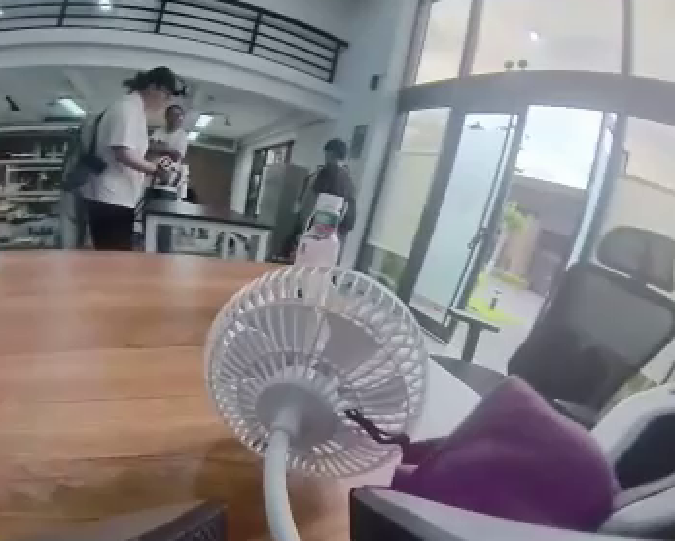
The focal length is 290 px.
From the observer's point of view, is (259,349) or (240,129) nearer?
(259,349)

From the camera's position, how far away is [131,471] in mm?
132

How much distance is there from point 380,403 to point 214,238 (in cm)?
458.9

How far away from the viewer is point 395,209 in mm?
3741

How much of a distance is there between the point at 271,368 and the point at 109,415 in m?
0.17

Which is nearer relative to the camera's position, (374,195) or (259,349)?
(259,349)

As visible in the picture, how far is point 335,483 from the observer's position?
0.18 m

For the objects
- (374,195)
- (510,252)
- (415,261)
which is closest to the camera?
(510,252)

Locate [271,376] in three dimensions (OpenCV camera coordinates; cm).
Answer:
(-3.1, 4.9, 12.9)

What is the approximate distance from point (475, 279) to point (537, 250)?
617 mm

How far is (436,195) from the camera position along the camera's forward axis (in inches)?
127.28

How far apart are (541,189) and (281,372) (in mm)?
3039

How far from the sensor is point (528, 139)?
255.9cm

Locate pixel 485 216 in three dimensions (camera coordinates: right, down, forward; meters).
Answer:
(1.391, -0.545, 2.784)

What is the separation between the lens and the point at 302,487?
17.0cm

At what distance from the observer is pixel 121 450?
0.475ft

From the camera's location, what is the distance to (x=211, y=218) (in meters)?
1.71

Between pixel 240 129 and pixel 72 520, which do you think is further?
pixel 240 129

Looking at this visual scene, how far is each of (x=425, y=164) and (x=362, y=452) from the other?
3.72 metres

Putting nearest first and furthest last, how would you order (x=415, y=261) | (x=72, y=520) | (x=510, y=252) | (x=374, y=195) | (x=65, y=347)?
(x=72, y=520)
(x=65, y=347)
(x=510, y=252)
(x=415, y=261)
(x=374, y=195)

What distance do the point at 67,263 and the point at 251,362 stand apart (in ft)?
1.94

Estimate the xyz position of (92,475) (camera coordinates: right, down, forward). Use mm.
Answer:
(-157, 123, 116)

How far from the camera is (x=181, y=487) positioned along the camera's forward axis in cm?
13.7
